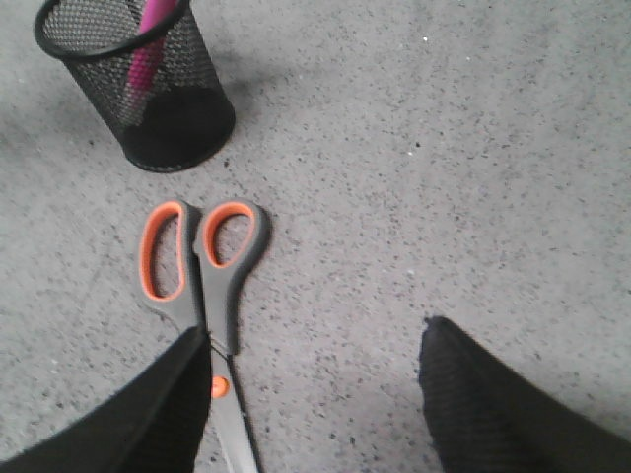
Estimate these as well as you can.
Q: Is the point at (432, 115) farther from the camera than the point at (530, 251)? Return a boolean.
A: true
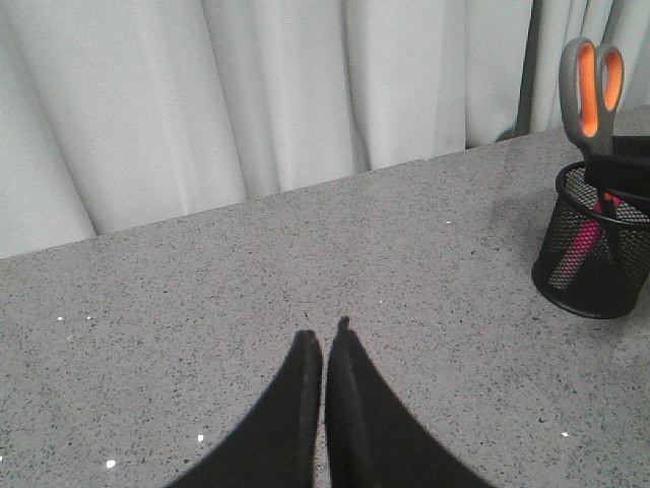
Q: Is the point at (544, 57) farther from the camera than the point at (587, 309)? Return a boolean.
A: true
